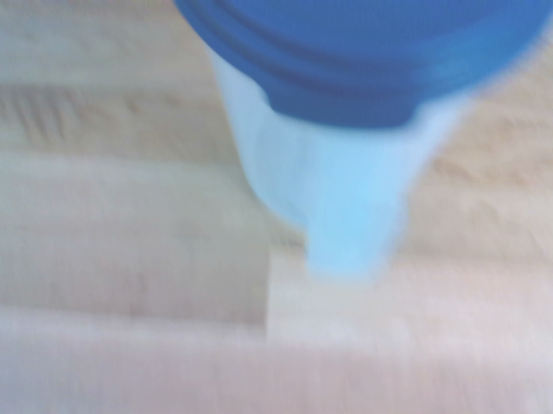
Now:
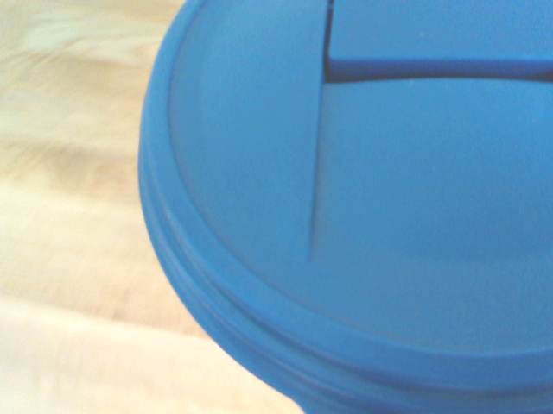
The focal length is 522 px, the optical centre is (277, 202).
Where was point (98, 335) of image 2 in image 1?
[115, 339]
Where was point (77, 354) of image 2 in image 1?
[93, 369]
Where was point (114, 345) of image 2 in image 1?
[139, 349]
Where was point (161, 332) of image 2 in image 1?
[196, 323]
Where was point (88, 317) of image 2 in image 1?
[98, 319]
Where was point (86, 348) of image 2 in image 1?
[104, 359]
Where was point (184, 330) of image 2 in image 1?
[225, 317]
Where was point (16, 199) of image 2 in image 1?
out of view
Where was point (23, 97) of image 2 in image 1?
out of view
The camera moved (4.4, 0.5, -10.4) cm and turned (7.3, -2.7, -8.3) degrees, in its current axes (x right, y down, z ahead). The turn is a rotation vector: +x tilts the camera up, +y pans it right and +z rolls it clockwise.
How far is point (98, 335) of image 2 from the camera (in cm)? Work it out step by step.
Same point in image 1: (115, 339)
Lens distortion: small
With the camera's turn undone = (115, 339) rotated by (-7.3, 2.7, 8.3) degrees = (112, 386)
Shift in y = 386 - 335 = 51 px
Pixels from centre = 386 - 202 = 184 px
Depth = (focal length · move down - pixels from centre · move ahead) / shift = (522 · 0.5 - 184 · (-10.4)) / 51 = (261 - (-1913.6)) / 51 = 2174.6 / 51 = 42.6 cm
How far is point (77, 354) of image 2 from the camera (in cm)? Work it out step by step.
Same point in image 1: (93, 369)
Lens distortion: small
With the camera's turn undone = (93, 369) rotated by (-7.3, 2.7, 8.3) degrees = (85, 414)
Shift in y = 414 - 354 = 60 px
Pixels from centre = 414 - 202 = 212 px
Depth = (focal length · move down - pixels from centre · move ahead) / shift = (522 · 0.5 - 212 · (-10.4)) / 60 = (261 - (-2204.8)) / 60 = 2465.8 / 60 = 41.1 cm
